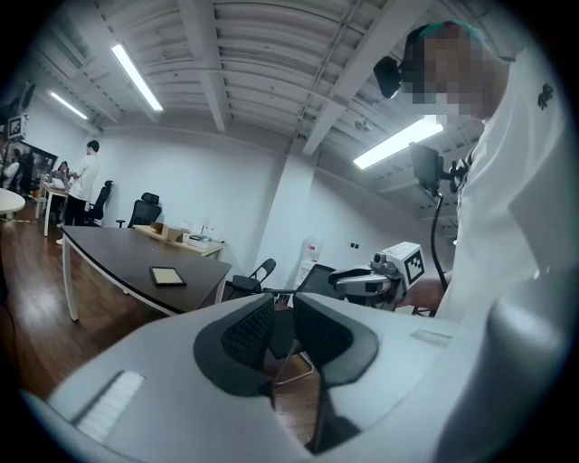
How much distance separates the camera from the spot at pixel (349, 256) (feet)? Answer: approximately 8.2 feet
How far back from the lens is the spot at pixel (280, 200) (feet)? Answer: approximately 6.7 feet
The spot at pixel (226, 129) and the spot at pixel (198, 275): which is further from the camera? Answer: the spot at pixel (226, 129)
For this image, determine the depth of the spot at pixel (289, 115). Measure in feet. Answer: approximately 5.4 feet
